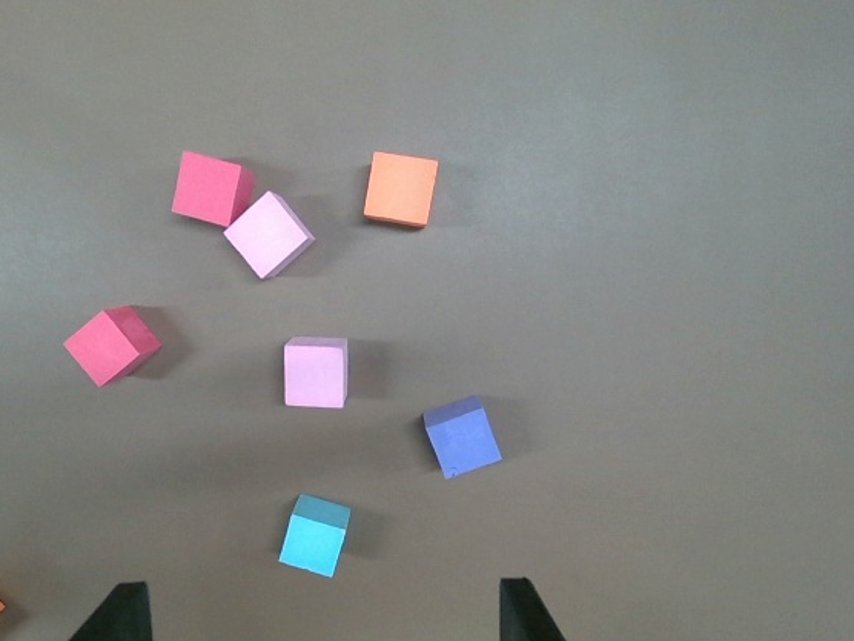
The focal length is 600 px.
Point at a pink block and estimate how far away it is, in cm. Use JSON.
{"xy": [214, 191], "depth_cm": 57.8}
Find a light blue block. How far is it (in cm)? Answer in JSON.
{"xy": [320, 521], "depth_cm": 63.8}
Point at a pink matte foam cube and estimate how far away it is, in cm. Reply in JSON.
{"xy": [114, 342], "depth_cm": 61.4}
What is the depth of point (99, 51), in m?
0.618
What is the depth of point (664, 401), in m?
0.639
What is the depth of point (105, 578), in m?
0.731
